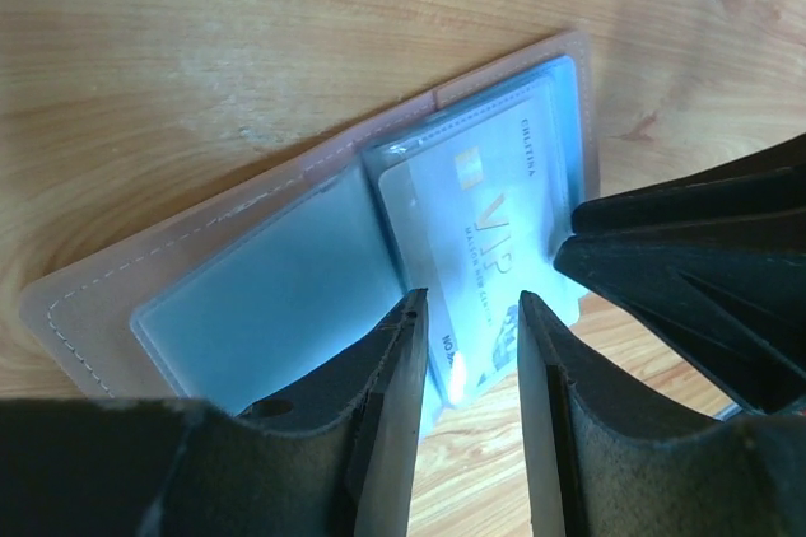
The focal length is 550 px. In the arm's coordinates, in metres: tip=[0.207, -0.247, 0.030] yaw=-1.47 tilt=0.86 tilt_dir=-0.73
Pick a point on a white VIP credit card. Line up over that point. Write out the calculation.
White VIP credit card: at (475, 200)
Where the gripper would land: (439, 284)
Error right in the picture ≈ 0.013 m
Error up in the picture ≈ 0.023 m
Picture right, in the arm's axes = (cos(yaw), sin(yaw)) = (cos(-1.47), sin(-1.47)) = (0.101, -0.995)
Picture up, in the arm's axes = (-sin(yaw), cos(yaw)) = (0.995, 0.101)
Move = error right × picture right + error up × picture up = 0.013 × (0.101, -0.995) + 0.023 × (0.995, 0.101) = (0.024, -0.011) m
Target = tip + move = (0.207, -0.247) + (0.024, -0.011) = (0.231, -0.258) m
Distance to move = √(0.024² + (-0.011)²) = 0.026 m
Lined up already (within 0.02 m)? 0.026 ≥ 0.02, so no
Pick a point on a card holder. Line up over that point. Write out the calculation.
Card holder: at (82, 304)
Where the gripper would land: (439, 284)
Error right in the picture ≈ -0.083 m
Error up in the picture ≈ 0.016 m (as if seen from straight overhead; perspective puts the point's pixel below the landing spot)
Picture right, in the arm's axes = (cos(yaw), sin(yaw)) = (cos(-1.47), sin(-1.47)) = (0.101, -0.995)
Picture up, in the arm's axes = (-sin(yaw), cos(yaw)) = (0.995, 0.101)
Move = error right × picture right + error up × picture up = -0.083 × (0.101, -0.995) + 0.016 × (0.995, 0.101) = (0.008, 0.084) m
Target = tip + move = (0.207, -0.247) + (0.008, 0.084) = (0.215, -0.163) m
Distance to move = √(0.008² + 0.084²) = 0.084 m
Lined up already (within 0.02 m)? 0.084 ≥ 0.02, so no
